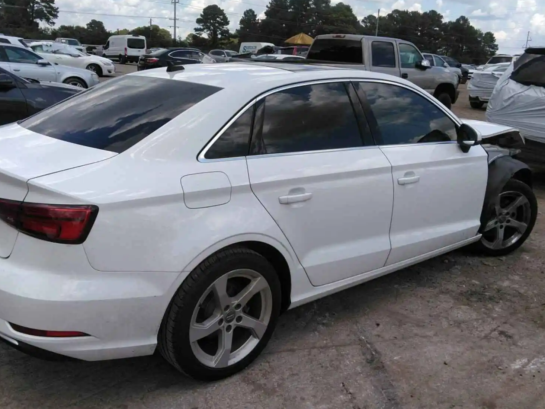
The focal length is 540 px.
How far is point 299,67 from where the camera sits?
363cm

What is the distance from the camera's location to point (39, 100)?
6.69m

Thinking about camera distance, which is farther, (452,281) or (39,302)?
(452,281)

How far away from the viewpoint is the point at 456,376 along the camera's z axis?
3120 millimetres

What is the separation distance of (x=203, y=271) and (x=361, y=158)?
1332 mm

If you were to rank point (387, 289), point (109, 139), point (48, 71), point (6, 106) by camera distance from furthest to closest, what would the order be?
point (48, 71)
point (6, 106)
point (387, 289)
point (109, 139)

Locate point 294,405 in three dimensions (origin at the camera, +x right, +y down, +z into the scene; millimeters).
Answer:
(112, 1021, 2797)

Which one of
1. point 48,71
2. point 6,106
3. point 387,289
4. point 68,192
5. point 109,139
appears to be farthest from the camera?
point 48,71

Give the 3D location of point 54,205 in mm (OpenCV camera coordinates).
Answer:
(-928, 3, 2281)

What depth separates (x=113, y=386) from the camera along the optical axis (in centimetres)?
289

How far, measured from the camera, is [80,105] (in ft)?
10.8

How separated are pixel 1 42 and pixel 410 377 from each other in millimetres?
16646

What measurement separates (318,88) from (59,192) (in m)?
1.75

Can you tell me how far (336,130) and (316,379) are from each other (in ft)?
4.81

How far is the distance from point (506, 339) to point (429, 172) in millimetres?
1181

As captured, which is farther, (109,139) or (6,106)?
(6,106)

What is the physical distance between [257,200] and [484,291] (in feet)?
7.58

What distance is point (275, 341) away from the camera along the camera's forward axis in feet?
11.1

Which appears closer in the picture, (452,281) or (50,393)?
(50,393)

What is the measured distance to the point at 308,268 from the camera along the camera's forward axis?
10.4 ft

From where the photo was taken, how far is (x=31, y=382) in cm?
287

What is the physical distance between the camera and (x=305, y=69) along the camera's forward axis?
3546 millimetres

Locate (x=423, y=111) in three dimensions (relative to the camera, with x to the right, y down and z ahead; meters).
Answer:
(1.09, -0.67, 3.99)
